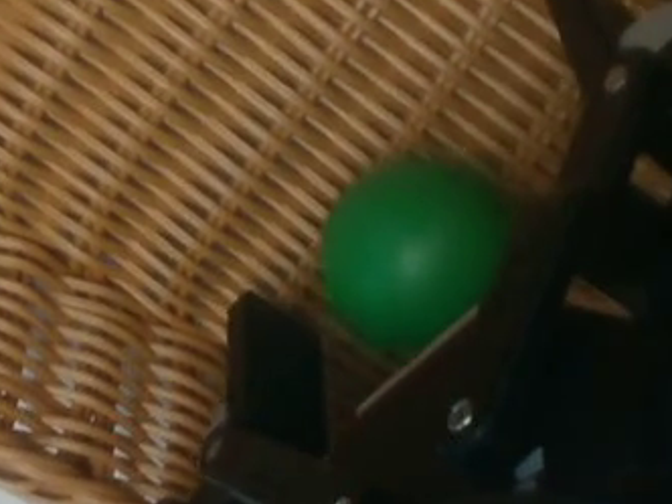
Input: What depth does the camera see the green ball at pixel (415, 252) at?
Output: roughly 25.4 cm
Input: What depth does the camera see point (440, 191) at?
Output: roughly 25.9 cm
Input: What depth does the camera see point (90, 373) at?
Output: roughly 28.3 cm
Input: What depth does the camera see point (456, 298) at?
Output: roughly 25.4 cm
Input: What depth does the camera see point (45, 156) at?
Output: roughly 28.7 cm
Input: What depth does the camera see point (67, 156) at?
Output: roughly 28.7 cm
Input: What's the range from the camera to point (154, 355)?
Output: roughly 29.7 cm
